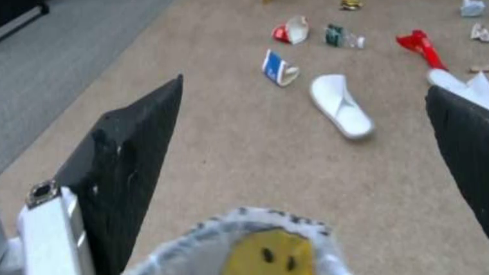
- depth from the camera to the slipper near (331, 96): 0.890 meters
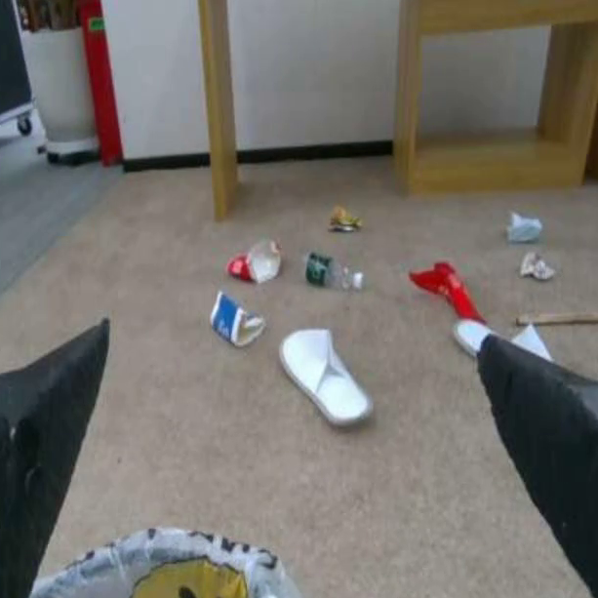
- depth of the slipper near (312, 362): 0.904 meters
